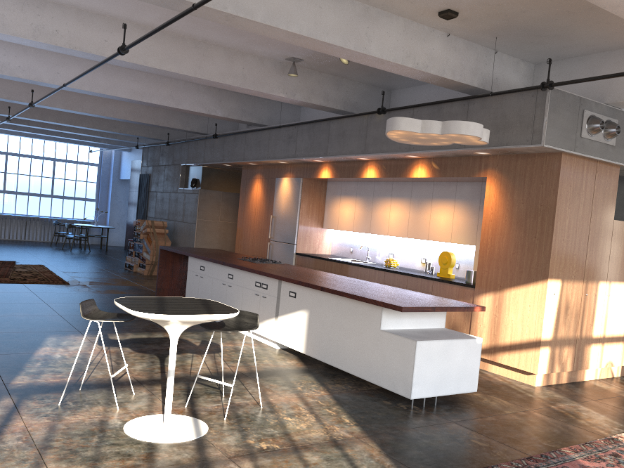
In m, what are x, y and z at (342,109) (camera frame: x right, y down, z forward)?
(0.49, -1.99, 9.97)

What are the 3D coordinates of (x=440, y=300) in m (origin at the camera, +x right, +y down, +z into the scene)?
(1.36, 0.71, 6.54)

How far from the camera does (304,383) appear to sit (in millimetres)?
6379

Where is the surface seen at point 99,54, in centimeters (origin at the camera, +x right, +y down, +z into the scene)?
(-264, -223, 796)

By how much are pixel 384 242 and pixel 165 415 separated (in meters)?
6.53

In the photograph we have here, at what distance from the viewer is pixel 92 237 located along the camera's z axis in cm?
2364

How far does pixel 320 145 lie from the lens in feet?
33.7

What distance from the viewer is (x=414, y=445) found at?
15.7ft

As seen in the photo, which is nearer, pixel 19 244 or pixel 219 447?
pixel 219 447

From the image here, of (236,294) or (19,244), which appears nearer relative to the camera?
(236,294)

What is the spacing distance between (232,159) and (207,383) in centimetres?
759

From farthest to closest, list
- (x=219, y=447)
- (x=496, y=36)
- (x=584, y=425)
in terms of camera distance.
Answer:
(x=496, y=36)
(x=584, y=425)
(x=219, y=447)

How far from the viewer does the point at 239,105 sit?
479 inches

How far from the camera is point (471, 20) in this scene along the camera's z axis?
666 centimetres

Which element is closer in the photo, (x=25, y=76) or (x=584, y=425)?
(x=584, y=425)

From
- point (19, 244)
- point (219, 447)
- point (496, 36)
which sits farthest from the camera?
point (19, 244)

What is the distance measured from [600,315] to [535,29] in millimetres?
3568

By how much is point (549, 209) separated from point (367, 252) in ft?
14.0

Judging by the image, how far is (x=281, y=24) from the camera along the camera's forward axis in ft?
19.7

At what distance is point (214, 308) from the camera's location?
475 centimetres

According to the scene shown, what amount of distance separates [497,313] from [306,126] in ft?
15.9

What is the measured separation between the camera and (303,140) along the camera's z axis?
35.2ft

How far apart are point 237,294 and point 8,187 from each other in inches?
649
